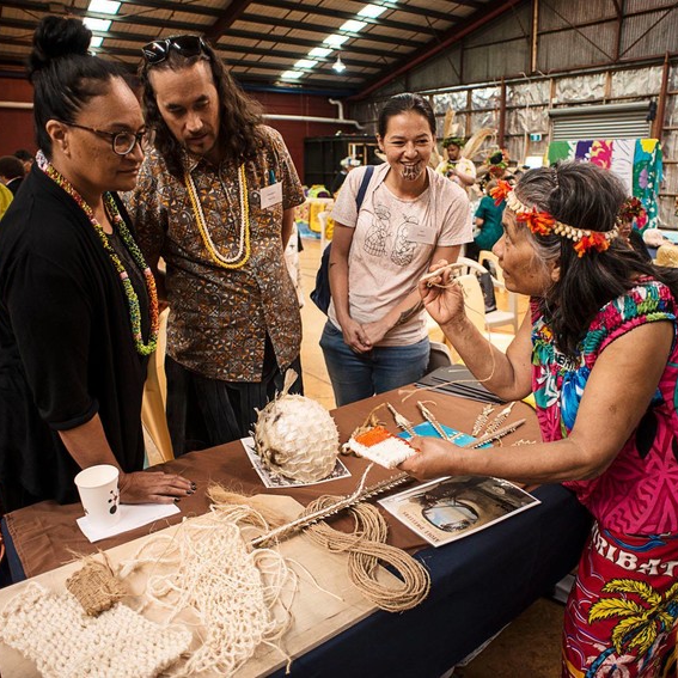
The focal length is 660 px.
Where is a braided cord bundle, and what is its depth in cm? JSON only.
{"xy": [371, 556], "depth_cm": 94.6}
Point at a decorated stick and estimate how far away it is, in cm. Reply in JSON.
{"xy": [331, 508], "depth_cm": 103.2}
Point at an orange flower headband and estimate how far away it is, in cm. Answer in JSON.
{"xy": [551, 223], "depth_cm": 94.5}
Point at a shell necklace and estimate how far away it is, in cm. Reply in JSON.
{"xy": [115, 258], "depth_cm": 108.1}
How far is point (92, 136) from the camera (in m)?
1.000
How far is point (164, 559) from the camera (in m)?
0.932
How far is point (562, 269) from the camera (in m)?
0.980
